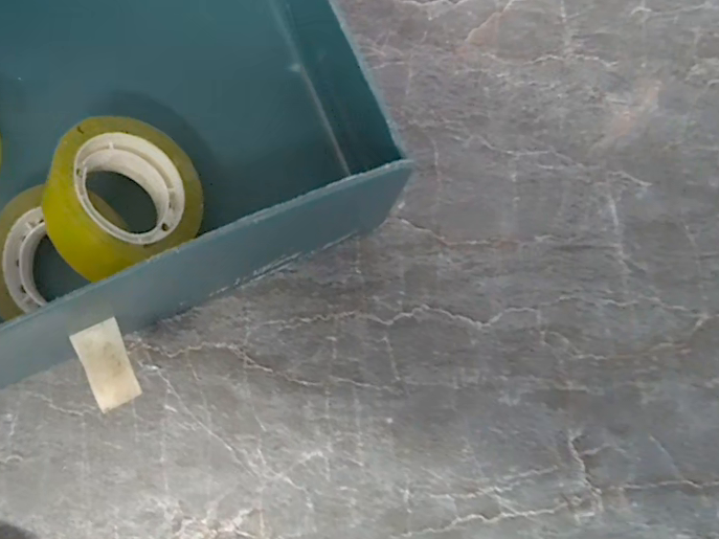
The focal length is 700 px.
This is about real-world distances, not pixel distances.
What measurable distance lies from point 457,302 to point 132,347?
10.2 cm

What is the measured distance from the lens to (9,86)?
0.230m

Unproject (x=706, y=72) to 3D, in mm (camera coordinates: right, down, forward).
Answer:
(98, -56, 251)

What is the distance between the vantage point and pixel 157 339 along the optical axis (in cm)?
22.3

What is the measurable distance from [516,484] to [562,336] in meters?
0.042

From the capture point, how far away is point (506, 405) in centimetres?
22.9

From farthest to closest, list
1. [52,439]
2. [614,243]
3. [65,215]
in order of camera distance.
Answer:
1. [614,243]
2. [52,439]
3. [65,215]

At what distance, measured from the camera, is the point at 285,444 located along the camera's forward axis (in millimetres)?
221

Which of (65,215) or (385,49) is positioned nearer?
(65,215)

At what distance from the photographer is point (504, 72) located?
0.246 m

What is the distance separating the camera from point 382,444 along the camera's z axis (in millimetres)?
224

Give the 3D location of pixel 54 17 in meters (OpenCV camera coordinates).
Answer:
(-0.109, -0.086, 0.235)

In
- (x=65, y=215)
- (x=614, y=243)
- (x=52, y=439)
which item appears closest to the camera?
(x=65, y=215)

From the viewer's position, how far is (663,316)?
0.777 ft

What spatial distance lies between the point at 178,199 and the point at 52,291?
5.5 cm

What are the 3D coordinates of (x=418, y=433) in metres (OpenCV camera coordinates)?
(0.014, 0.045, 0.225)

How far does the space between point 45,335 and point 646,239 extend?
0.176 metres

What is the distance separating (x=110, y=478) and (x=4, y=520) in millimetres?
38

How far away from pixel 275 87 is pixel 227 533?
0.444 feet

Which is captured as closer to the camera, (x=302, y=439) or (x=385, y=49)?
(x=302, y=439)

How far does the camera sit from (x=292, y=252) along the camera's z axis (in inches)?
8.18

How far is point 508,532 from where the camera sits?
22.3 cm
